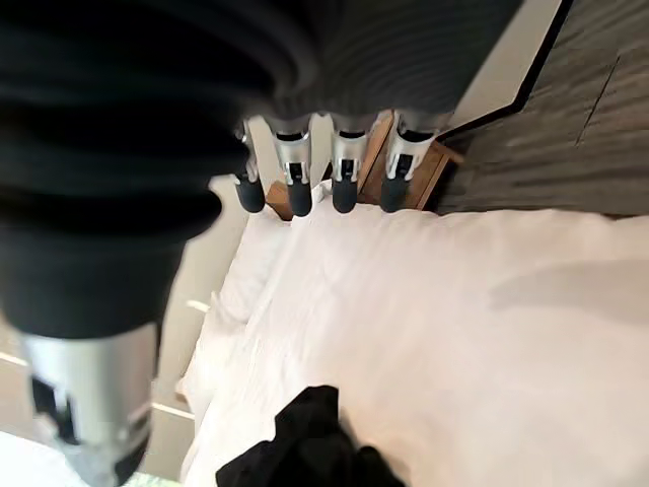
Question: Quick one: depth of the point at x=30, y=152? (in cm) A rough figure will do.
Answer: 5

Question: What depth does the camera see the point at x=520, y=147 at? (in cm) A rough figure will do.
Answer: 108

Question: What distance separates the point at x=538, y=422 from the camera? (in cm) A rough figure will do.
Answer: 15

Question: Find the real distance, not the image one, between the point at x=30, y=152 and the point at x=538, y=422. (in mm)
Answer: 204

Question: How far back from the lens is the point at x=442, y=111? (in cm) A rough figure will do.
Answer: 9

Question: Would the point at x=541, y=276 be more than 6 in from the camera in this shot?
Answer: Yes.

